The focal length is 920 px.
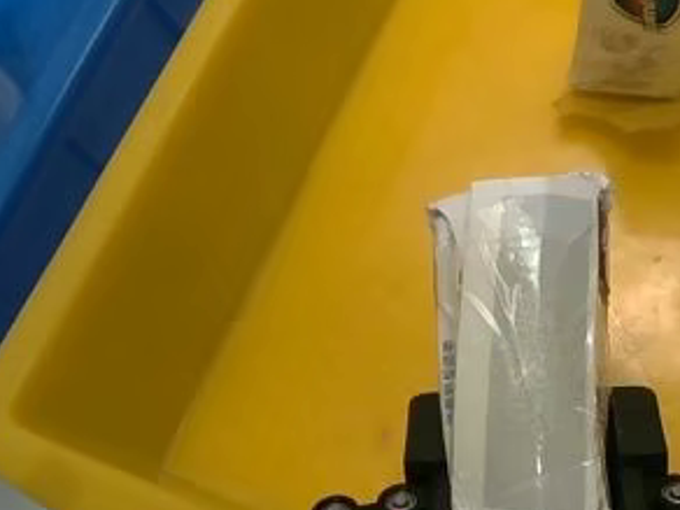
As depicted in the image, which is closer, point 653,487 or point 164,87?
point 653,487

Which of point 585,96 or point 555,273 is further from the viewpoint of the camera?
point 585,96

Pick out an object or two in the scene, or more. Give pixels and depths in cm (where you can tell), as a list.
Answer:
- small yellow bin (331, 171): 28.9 cm
- blue bin (145, 78)

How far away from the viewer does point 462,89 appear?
0.286m

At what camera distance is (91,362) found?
0.742ft

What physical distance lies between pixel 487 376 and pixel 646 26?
0.125m

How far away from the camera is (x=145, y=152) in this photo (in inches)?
8.85

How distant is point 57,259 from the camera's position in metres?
0.219

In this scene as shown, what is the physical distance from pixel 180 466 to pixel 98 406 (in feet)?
0.141

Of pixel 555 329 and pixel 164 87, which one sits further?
pixel 164 87

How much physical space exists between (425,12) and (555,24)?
0.043m

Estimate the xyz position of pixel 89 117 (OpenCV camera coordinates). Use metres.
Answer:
(-0.064, -0.036, 0.255)

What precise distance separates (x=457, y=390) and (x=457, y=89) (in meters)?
0.157

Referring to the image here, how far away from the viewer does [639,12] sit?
224 mm

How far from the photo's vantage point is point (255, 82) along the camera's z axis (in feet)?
0.824

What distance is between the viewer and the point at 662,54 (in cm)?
23.9

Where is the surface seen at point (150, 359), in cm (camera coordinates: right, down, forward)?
(-4.8, 2.7, 24.6)

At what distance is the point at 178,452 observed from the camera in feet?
0.877
